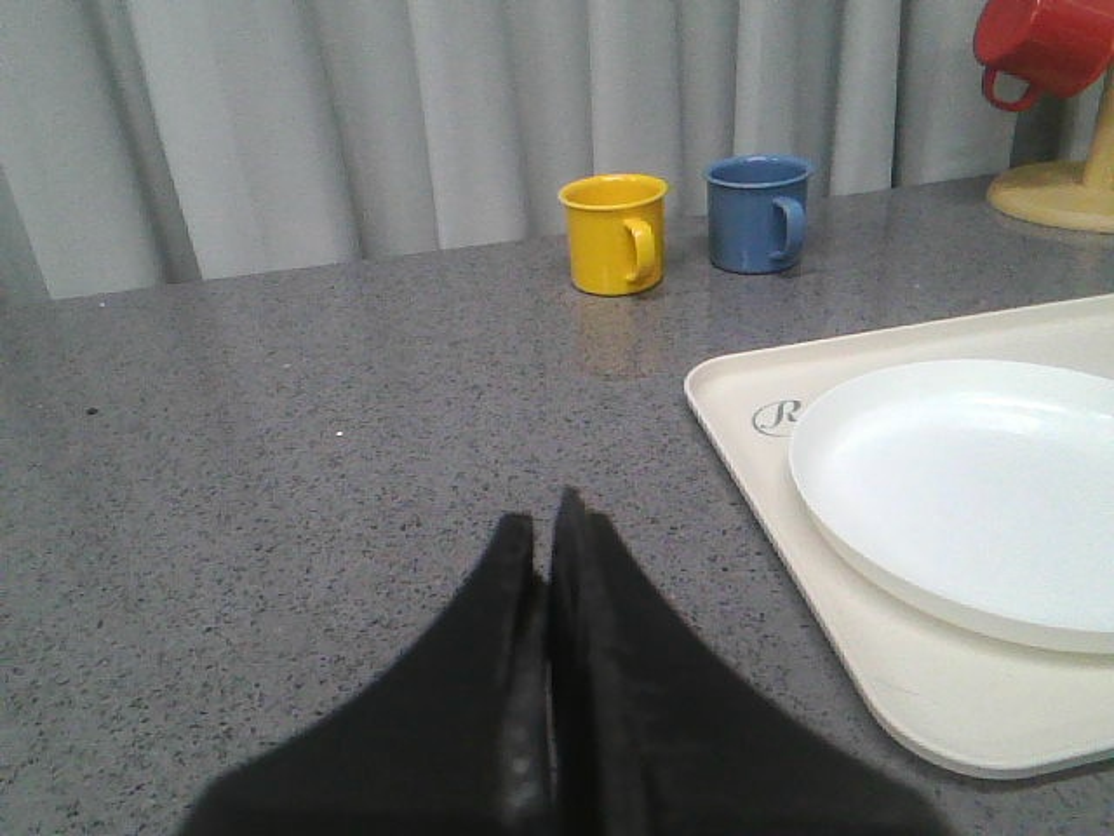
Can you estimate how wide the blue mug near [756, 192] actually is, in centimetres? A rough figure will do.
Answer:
7
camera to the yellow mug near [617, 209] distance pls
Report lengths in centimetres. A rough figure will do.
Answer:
57
